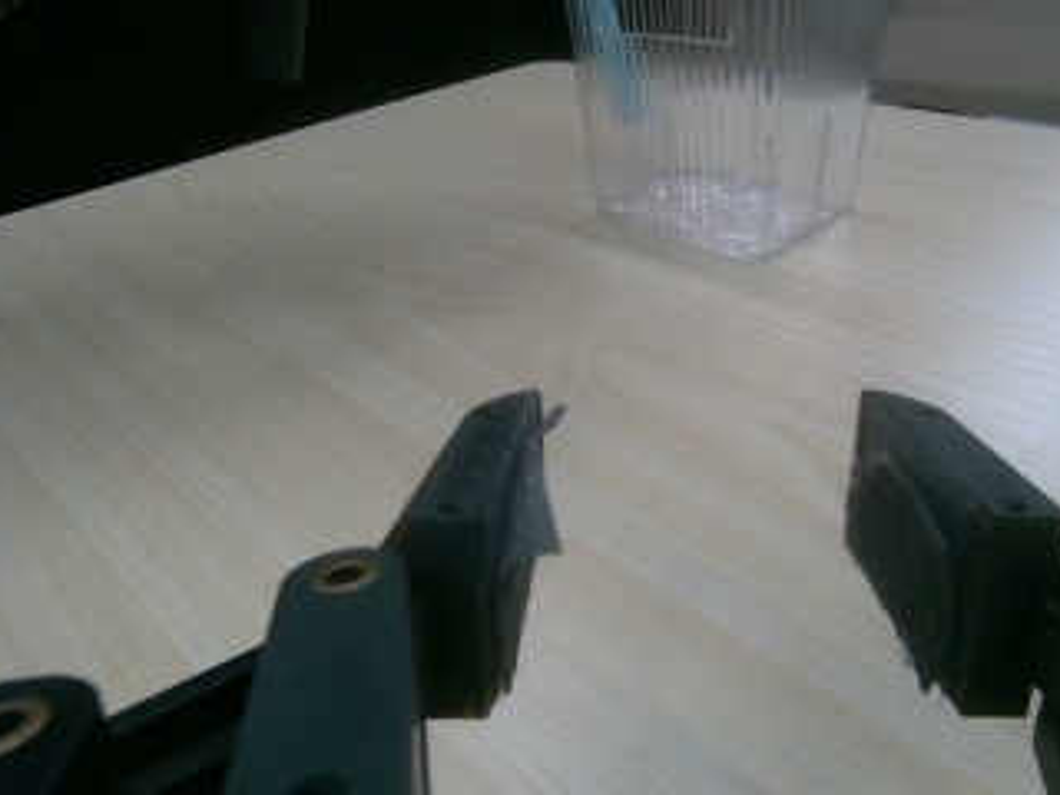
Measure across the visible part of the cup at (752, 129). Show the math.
Real size ≈ 12.5 cm
Edge pixels: (584, 129), (866, 129)
Apparent size = 866 - 584 = 282 px
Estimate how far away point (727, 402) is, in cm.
22.9
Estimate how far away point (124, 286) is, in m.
0.322
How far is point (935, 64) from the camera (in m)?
1.473
